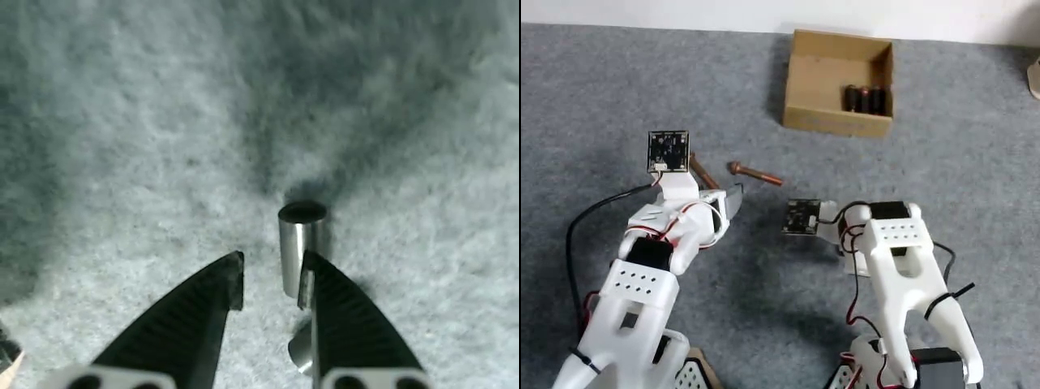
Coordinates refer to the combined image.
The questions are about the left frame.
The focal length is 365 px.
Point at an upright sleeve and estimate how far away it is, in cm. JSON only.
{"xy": [302, 238], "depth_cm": 13.3}
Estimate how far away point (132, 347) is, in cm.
8.3
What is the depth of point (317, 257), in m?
0.129
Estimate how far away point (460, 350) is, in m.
0.173
